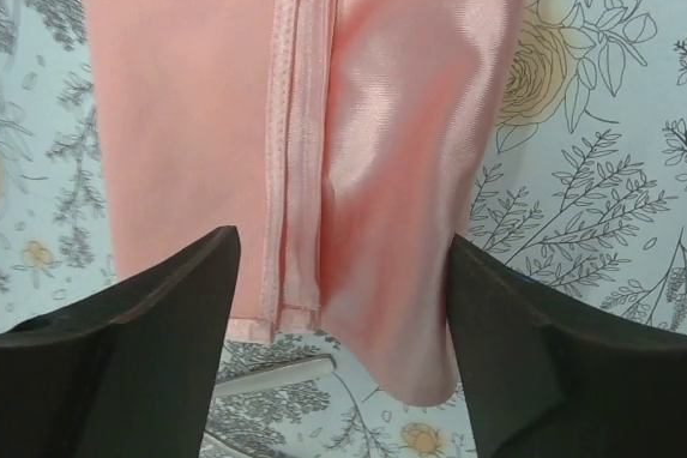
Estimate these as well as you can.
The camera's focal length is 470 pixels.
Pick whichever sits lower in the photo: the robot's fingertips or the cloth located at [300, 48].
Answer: the robot's fingertips
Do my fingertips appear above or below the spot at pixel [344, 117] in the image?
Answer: below
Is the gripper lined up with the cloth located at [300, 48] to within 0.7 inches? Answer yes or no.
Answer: no
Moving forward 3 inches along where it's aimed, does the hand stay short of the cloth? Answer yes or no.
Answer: no
